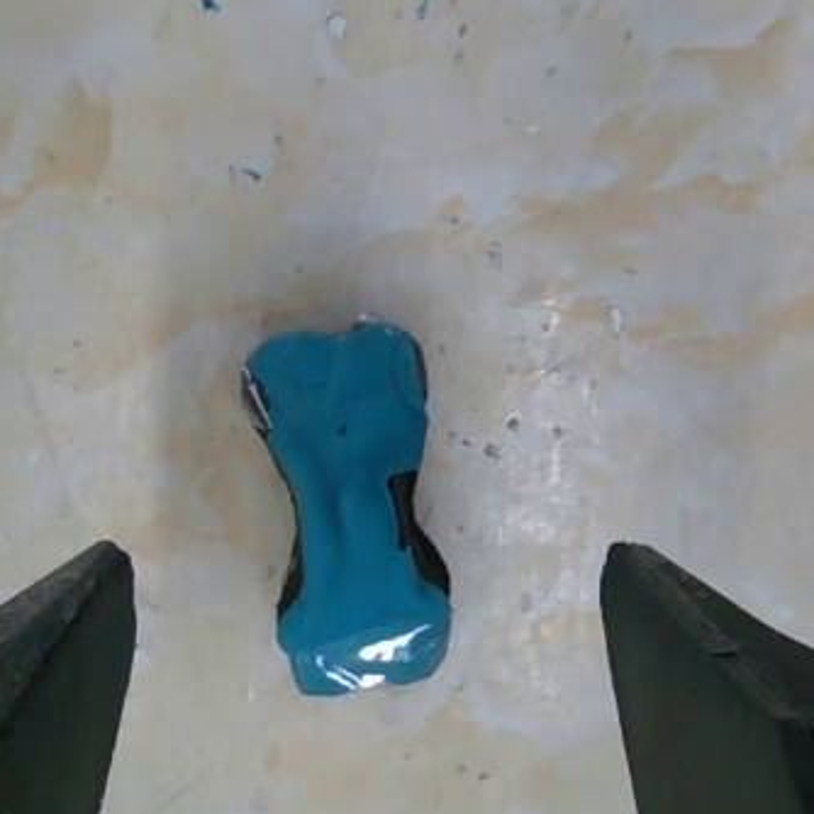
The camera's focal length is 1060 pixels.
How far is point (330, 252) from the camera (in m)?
0.222
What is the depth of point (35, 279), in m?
0.217
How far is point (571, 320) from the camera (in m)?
0.229
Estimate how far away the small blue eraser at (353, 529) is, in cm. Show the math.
Real size ≈ 7.1 cm
Endpoints: (328, 331), (374, 687)
Size in the image = √((374 − 328)² + (687 − 331)²) = 359 px
Depth = focal length × real size ÷ size in the image = 1060 × 7.1 ÷ 359 = 21.0 cm
